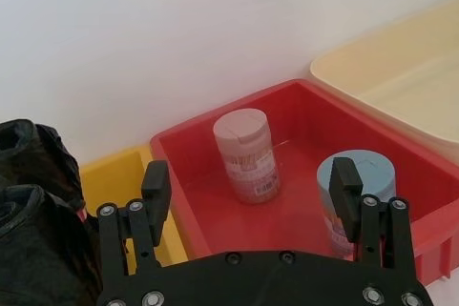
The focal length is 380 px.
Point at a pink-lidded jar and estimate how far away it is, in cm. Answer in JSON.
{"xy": [241, 131], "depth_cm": 34.0}
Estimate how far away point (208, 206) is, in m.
0.391
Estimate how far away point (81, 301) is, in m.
0.178
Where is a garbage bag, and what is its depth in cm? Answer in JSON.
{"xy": [16, 252], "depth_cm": 15.2}
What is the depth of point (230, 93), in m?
0.435
